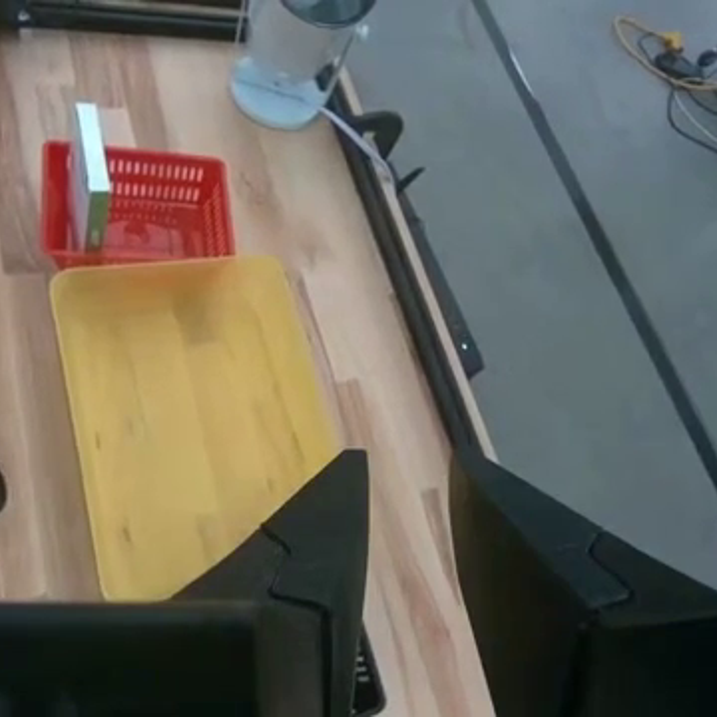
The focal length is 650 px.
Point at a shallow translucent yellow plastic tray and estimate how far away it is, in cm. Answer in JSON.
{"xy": [202, 427], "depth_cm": 54.1}
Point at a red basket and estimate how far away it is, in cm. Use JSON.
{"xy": [172, 210], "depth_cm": 61.8}
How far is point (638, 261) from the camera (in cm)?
220.2
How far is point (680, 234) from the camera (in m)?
2.345
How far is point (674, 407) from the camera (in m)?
1.963
